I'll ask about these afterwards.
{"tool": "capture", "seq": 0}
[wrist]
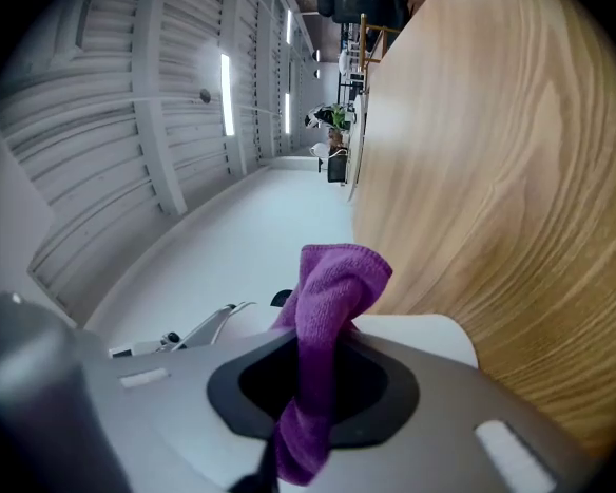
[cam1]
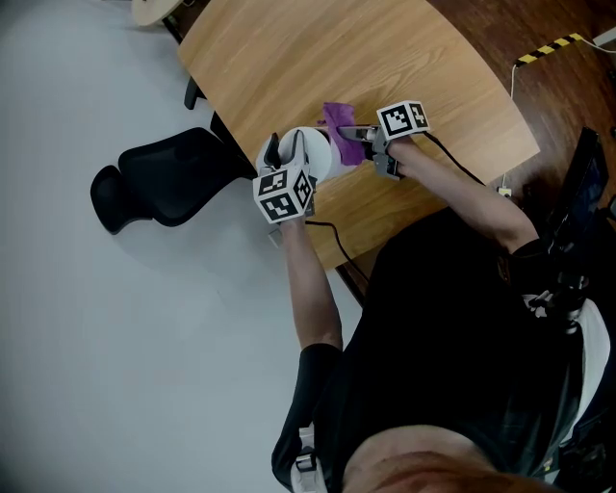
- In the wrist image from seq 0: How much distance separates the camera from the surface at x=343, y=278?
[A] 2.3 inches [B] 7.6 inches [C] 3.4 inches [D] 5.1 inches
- C
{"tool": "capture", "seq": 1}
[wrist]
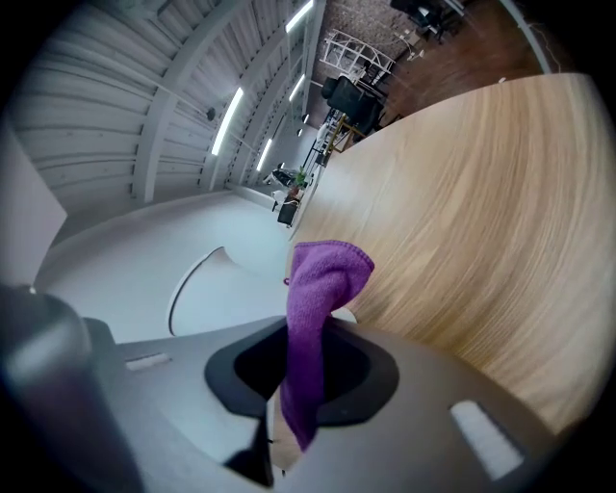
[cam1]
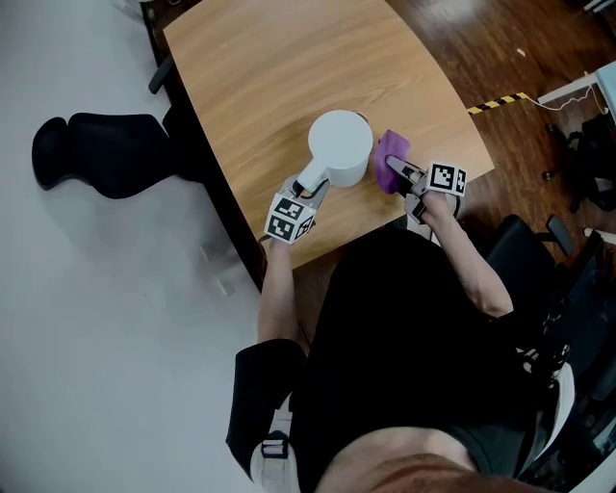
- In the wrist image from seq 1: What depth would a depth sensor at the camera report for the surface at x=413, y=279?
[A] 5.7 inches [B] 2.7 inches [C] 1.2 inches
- A
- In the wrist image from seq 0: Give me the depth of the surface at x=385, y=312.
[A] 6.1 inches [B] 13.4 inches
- B
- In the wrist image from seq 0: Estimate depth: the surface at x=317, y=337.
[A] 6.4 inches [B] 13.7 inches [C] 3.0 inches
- C
